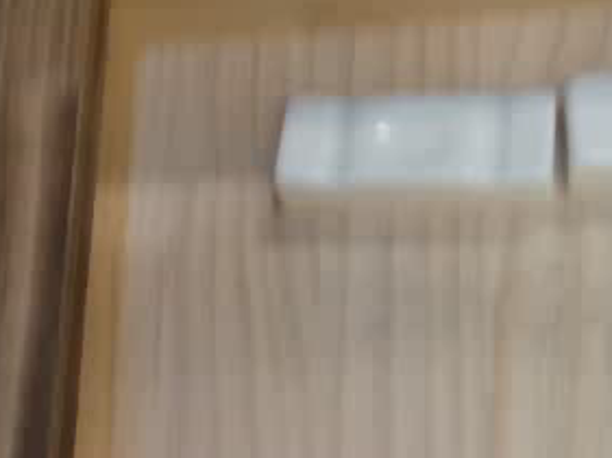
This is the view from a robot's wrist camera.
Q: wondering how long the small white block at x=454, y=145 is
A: I'd put the small white block at x=454, y=145 at 103 millimeters.
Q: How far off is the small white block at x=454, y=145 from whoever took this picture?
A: Approximately 487 millimeters.
